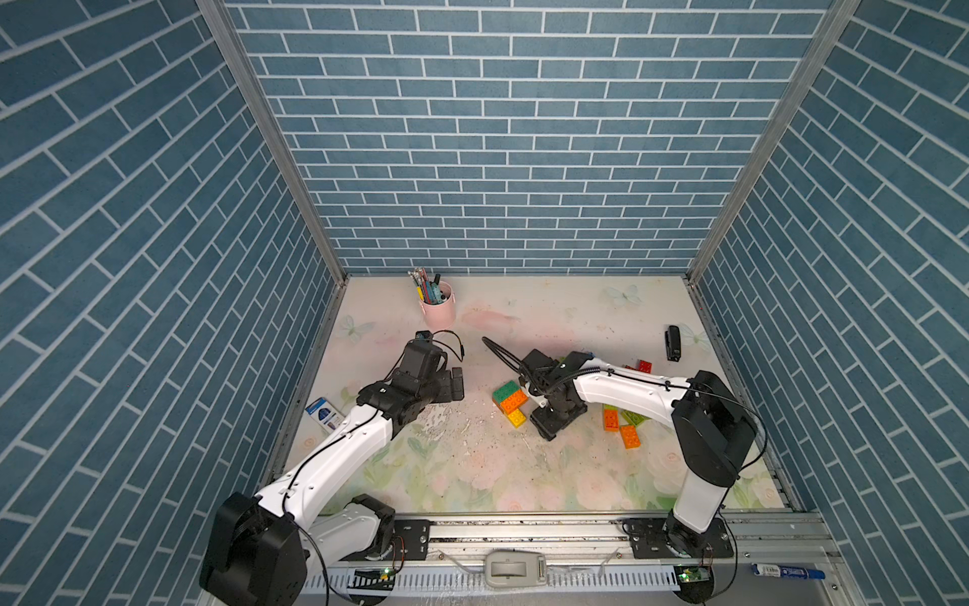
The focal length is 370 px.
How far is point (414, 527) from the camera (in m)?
0.762
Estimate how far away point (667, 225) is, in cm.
112.3
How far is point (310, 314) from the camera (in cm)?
110.2
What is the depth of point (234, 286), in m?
0.778
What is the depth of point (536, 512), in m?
0.799
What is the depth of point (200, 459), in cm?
69.0
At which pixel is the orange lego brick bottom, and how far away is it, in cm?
(631, 439), 87.3 cm
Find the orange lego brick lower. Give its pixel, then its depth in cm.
(611, 420), 90.8 cm
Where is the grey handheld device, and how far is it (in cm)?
(503, 569), 69.9 cm
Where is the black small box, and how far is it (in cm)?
(670, 338), 104.4 cm
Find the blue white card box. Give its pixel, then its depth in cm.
(314, 406), 92.3 cm
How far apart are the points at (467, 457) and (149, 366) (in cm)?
60.6
